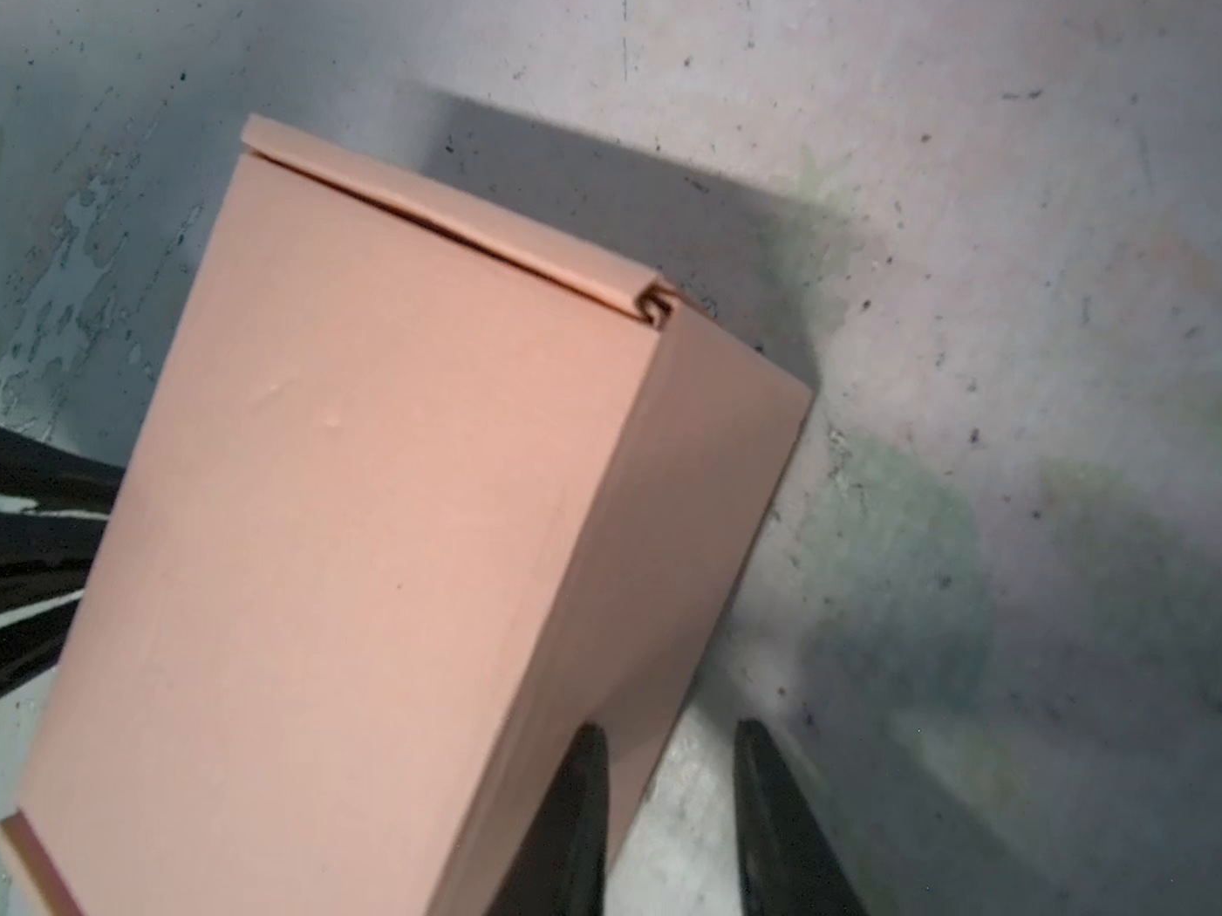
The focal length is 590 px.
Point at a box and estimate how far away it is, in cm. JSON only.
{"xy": [459, 460], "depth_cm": 9.1}
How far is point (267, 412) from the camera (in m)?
0.111
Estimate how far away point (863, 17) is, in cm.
11.5
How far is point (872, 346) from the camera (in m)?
0.109
